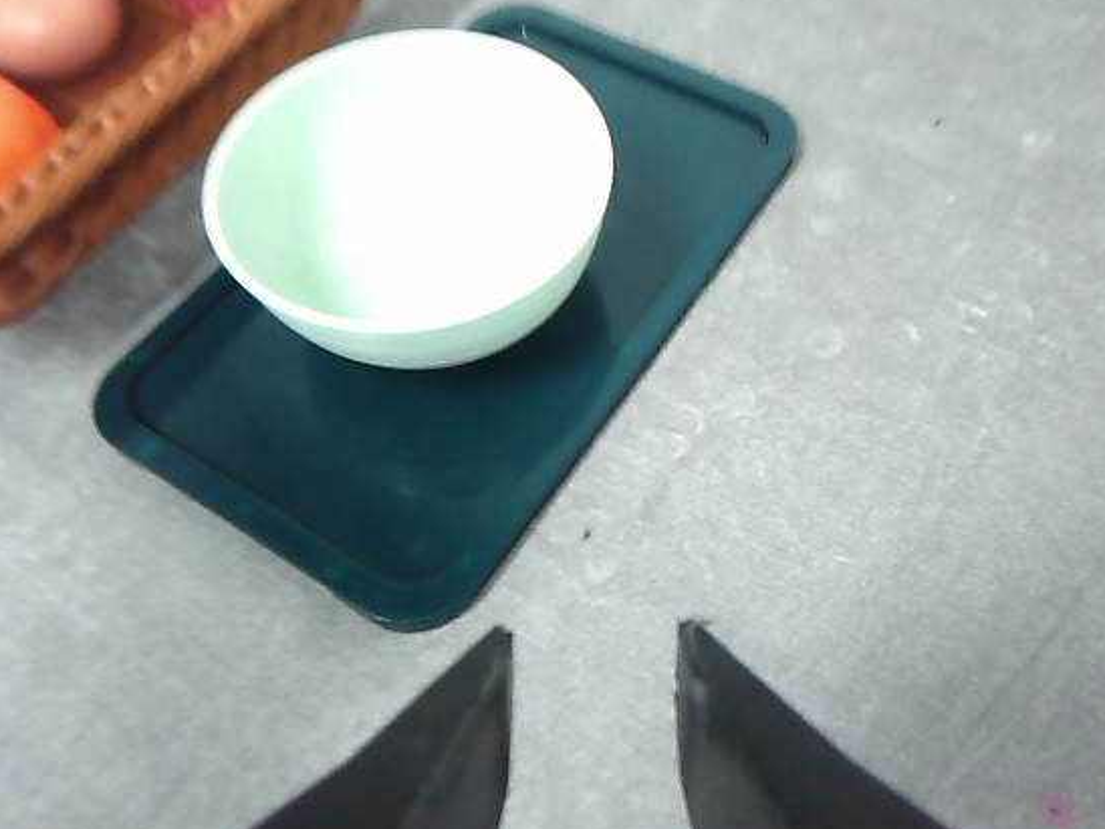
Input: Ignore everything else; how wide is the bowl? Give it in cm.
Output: 13.3
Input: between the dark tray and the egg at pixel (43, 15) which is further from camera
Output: egg
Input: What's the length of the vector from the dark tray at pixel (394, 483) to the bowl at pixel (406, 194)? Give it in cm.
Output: 11.9
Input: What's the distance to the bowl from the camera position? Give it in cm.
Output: 35.6
